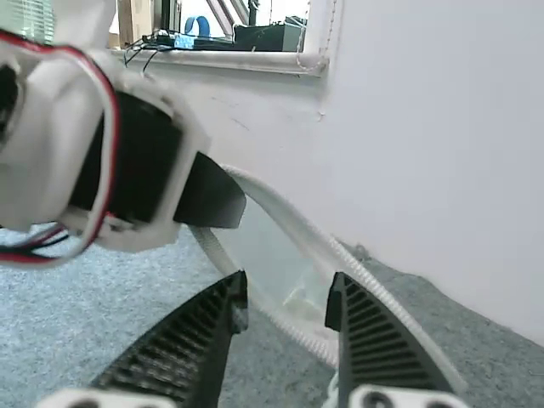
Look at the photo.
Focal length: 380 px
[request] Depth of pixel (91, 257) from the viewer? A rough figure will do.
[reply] Around 440 mm.
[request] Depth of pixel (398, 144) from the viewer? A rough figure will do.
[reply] Around 509 mm.
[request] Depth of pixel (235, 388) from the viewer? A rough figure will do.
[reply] Around 292 mm.
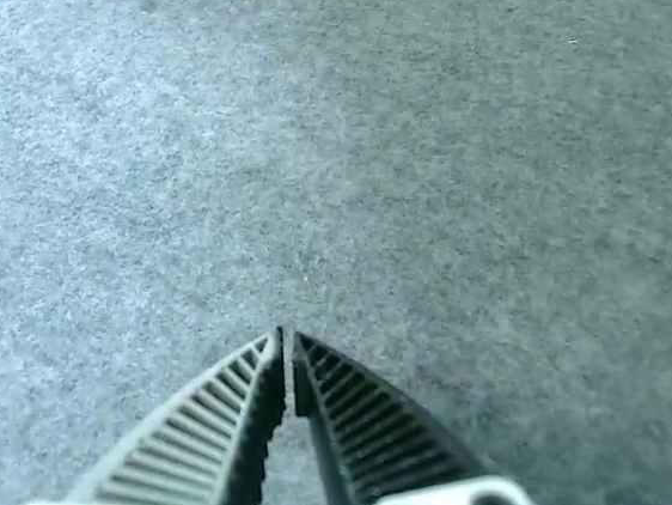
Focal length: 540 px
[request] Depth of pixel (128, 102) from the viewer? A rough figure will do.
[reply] Around 262 mm.
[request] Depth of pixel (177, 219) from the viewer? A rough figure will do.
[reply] Around 228 mm.
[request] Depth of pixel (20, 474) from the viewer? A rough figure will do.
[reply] Around 185 mm.
